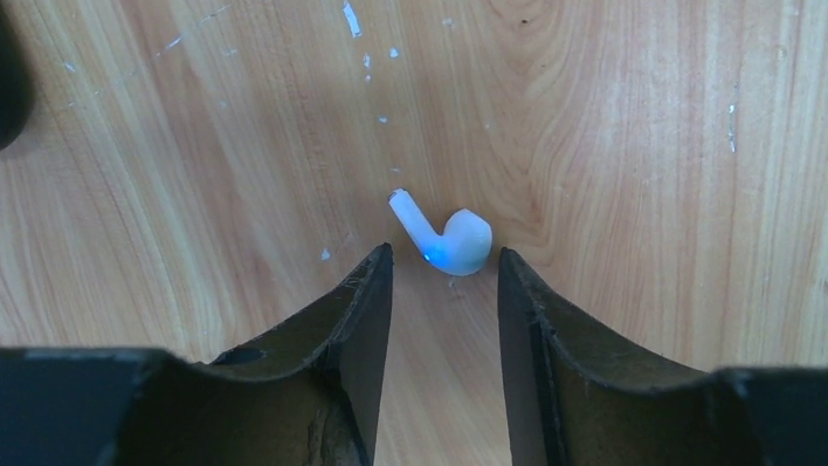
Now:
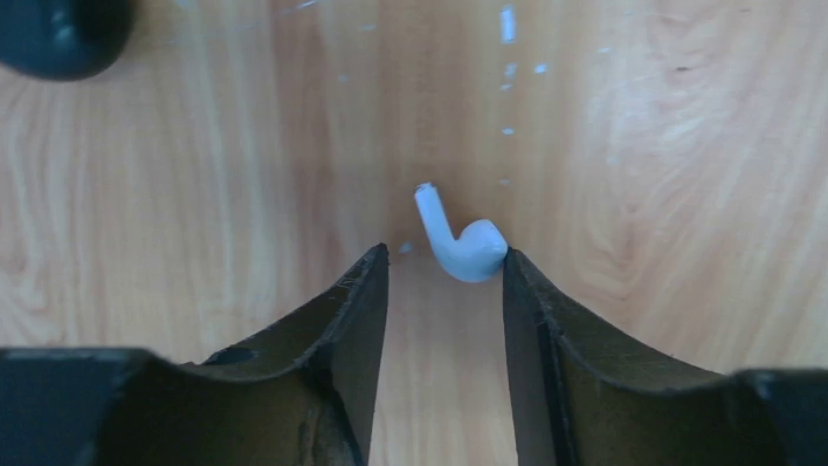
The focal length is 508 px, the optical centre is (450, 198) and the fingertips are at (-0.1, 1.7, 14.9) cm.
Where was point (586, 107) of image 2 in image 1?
[447, 79]
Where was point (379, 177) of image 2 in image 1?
[282, 190]
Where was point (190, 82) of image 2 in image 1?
[95, 137]
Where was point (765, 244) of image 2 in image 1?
[667, 177]
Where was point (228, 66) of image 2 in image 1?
[122, 115]
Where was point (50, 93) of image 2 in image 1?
out of view
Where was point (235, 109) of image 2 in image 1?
[139, 153]
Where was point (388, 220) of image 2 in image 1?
[303, 234]
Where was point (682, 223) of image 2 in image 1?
[578, 173]
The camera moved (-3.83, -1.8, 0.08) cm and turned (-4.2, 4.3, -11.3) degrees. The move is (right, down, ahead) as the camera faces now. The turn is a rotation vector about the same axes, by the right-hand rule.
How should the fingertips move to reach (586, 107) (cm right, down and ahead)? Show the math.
Match in image 1: (447, 79)
Lens distortion: small
Corrected for the turn = (447, 79) rotated by (4.2, -4.3, 11.3) degrees = (436, 37)
Shift in x = 436 − 586 = -150 px
Pixels from centre = 436 − 450 = -14 px
Depth = (focal length × move right − pixels from centre × move ahead) / shift = (508 × (-3.83) − (-14) × 0.08) / (-150) = (-1945.64 − (-1.12)) / (-150) = -1944.52 / (-150) = 13.0 cm
Right of the camera = (x − centre x) × depth / focal length = (586 − 450) × 13.0 / 508 = 3.5 cm
Down from the camera = (y − centre y) × depth / focal length = (107 − 198) × 13.0 / 508 = -2.3 cm
From the fingertips = (right, down, depth) − fingertips = (3.5, -2.3, 13.0) − (-0.1, 1.7, 14.9) = (3.6, -4.0, -1.9) cm
Would the fingertips close on that exact spot? no
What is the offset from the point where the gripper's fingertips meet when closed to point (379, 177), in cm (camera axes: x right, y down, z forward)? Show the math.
Match in image 1: (282, 190)
Lens distortion: small
Corrected for the turn = (282, 190) rotated by (4.2, -4.3, 11.3) degrees = (246, 114)
Shift in x = 246 − 379 = -133 px
Pixels from centre = 246 − 450 = -204 px
Depth = (focal length × move right − pixels from centre × move ahead) / shift = (508 × (-3.83) − (-204) × 0.08) / (-133) = (-1945.64 − (-16.32)) / (-133) = -1929.32 / (-133) = 14.5 cm
Right of the camera = (x − centre x) × depth / focal length = (379 − 450) × 14.5 / 508 = -2.0 cm
Down from the camera = (y − centre y) × depth / focal length = (177 − 198) × 14.5 / 508 = -0.6 cm
From the fingertips = (right, down, depth) − fingertips = (-2.0, -0.6, 14.5) − (-0.1, 1.7, 14.9) = (-1.9, -2.3, -0.4) cm
Would the fingertips close on that exact spot? no
